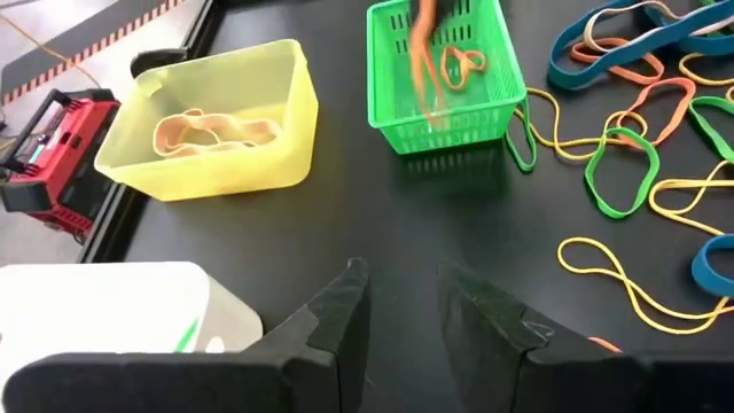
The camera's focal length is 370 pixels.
I want to know how far the yellow basket at pixel (x=248, y=84) is from the camera.
[A] 62.3 centimeters [B] 104.0 centimeters [C] 37.3 centimeters [D] 22.3 centimeters
C
To aim straight at the green basket at pixel (x=473, y=30), how far up or down in the gripper frame should the gripper travel?
[A] up: 9.7 centimeters [B] down: 9.7 centimeters
A
Gripper needs to face the yellow basket at pixel (x=248, y=84). What's the shift across and up/down?
[A] right: 13.4 centimeters, down: 4.7 centimeters [B] right: 13.4 centimeters, up: 4.7 centimeters [C] left: 13.4 centimeters, down: 4.7 centimeters [D] left: 13.4 centimeters, up: 4.7 centimeters
D
How far forward, along the gripper's axis, is the green basket at pixel (x=473, y=30) from the tips of the jaws?
[A] 16.7 centimeters [B] 29.7 centimeters
B
